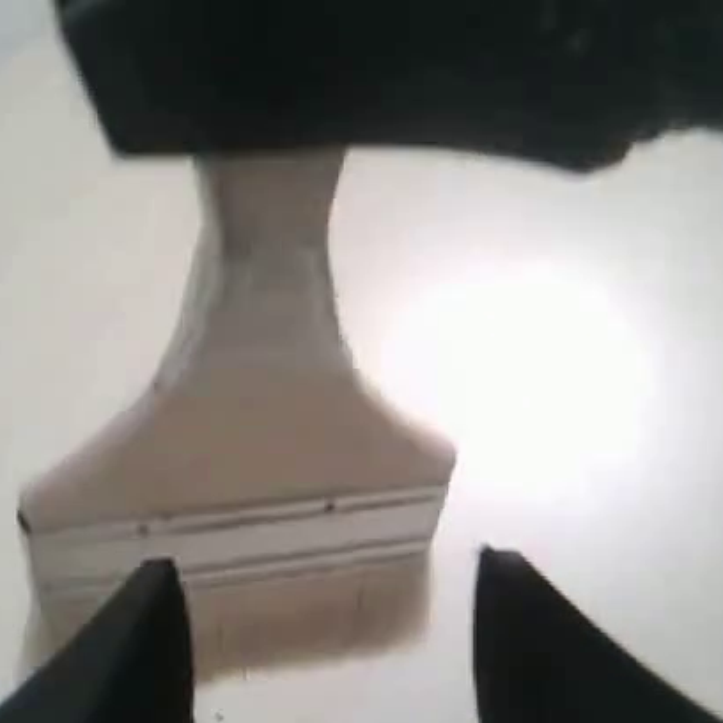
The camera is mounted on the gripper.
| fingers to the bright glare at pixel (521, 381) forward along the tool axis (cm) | 32.8 |
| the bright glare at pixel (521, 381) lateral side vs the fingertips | right |
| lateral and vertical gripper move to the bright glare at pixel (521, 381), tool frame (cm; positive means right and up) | (10.3, -8.7) |
